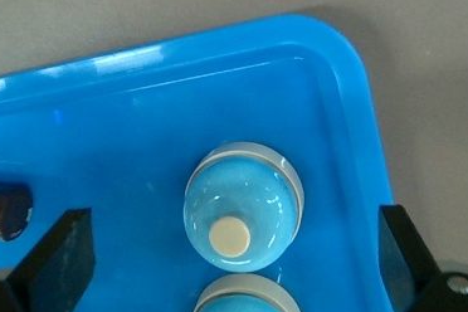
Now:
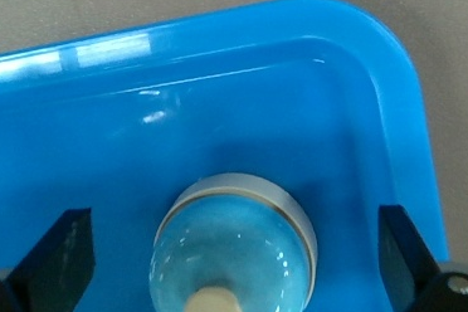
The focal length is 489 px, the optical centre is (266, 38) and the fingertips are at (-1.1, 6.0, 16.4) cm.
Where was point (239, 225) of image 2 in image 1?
[245, 176]
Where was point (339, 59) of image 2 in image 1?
[312, 58]
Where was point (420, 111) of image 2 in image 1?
[366, 92]
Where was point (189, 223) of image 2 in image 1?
[209, 177]
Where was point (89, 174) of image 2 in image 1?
[132, 146]
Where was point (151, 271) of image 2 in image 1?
[184, 211]
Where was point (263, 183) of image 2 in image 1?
[261, 147]
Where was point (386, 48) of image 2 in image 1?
[344, 50]
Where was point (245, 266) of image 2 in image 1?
[251, 203]
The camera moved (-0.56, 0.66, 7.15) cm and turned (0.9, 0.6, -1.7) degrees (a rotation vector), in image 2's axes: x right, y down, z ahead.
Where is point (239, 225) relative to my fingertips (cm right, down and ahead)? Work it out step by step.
Match in image 1: (245, 176)
Lens distortion: small
Corrected for the turn = (245, 176) rotated by (-0.9, -0.6, 1.7) degrees = (236, 184)
Disparity in y = 184 - 225 = -41 px
Pixels from centre = 184 - 38 = 146 px
Depth = (focal length * move down - pixels from centre * move ahead) / disparity = (489 * 0.66 - 146 * 7.15) / (-41) = (322.74 - 1043.9) / (-41) = -721.16 / (-41) = 17.6 cm
Right of the camera = (x - centre x) * depth / focal length = (239 - 266) * 17.6 / 489 = -1.0 cm
Down from the camera = (y - centre y) * depth / focal length = (225 - 38) * 17.6 / 489 = 6.7 cm
Offset = (right, down, depth) - fingertips = (-1.0, 6.7, 17.6) - (-1.1, 6.0, 16.4) = (0.1, 0.7, 1.2) cm
Between the fingers? maybe
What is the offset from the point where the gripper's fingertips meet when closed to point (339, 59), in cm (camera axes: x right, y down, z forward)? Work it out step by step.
Match in image 1: (312, 58)
Lens distortion: small
Corrected for the turn = (312, 58) rotated by (-0.9, -0.6, 1.7) degrees = (306, 67)
Disparity in x = 306 - 339 = -33 px
Pixels from centre = 306 - 266 = 40 px
Depth = (focal length * move right - pixels from centre * move ahead) / disparity = (489 * (-0.56) - 40 * 7.15) / (-33) = (-273.84 - 286) / (-33) = -559.84 / (-33) = 17.0 cm
Right of the camera = (x - centre x) * depth / focal length = (339 - 266) * 17.0 / 489 = 2.5 cm
Down from the camera = (y - centre y) * depth / focal length = (59 - 38) * 17.0 / 489 = 0.7 cm
Offset = (right, down, depth) - fingertips = (2.5, 0.7, 17.0) - (-1.1, 6.0, 16.4) = (3.6, -5.3, 0.6) cm
Between the fingers? no
